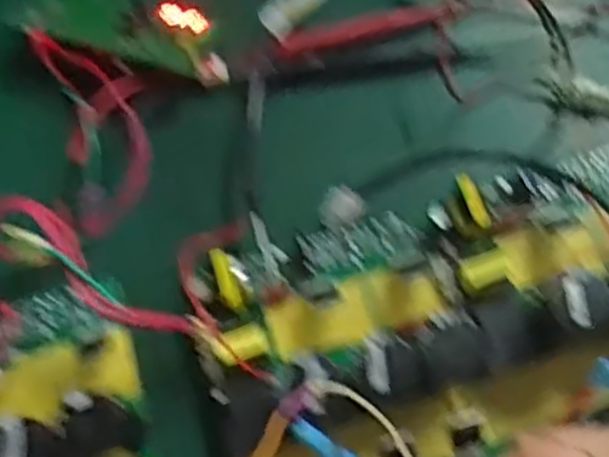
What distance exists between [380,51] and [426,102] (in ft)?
0.132

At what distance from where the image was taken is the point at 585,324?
1.134 ft

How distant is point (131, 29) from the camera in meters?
0.436

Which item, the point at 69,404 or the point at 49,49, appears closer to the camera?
the point at 69,404

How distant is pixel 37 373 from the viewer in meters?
0.395

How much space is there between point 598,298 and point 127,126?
0.836 ft

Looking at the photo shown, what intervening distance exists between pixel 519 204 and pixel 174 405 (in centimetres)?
19.9

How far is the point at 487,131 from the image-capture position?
1.359 ft

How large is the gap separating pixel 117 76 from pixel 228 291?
14.0 centimetres

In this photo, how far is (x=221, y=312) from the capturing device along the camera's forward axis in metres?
0.389

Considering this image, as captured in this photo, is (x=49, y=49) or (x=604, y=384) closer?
(x=604, y=384)

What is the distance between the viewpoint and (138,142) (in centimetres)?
43.6

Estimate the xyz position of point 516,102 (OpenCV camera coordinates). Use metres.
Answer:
(0.114, -0.068, 0.425)

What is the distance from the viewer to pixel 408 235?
411 millimetres

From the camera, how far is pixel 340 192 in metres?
0.412

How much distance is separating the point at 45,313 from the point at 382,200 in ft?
0.588

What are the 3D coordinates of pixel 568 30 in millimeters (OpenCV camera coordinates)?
(149, -111, 440)

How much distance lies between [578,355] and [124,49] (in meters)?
0.280

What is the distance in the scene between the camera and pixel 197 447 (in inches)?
15.24

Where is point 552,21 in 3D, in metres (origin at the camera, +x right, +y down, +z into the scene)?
(0.140, -0.117, 0.442)

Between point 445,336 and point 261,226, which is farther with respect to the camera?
point 261,226
